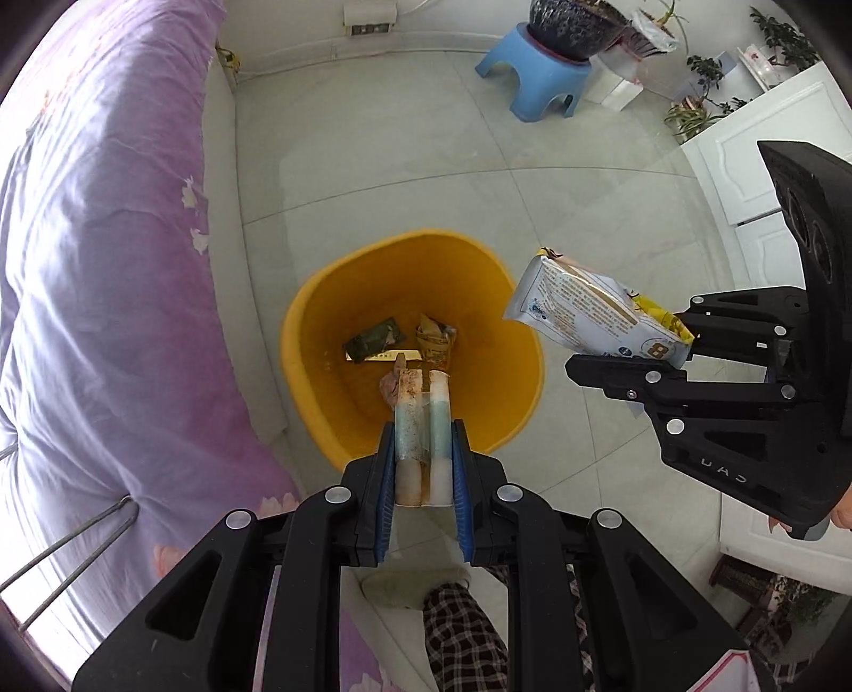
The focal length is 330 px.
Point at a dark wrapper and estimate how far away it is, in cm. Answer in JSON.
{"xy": [372, 340], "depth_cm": 47.1}
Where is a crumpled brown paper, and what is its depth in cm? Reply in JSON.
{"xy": [437, 340], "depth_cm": 46.0}
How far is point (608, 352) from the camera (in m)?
0.134
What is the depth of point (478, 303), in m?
0.369
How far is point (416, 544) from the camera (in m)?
0.626
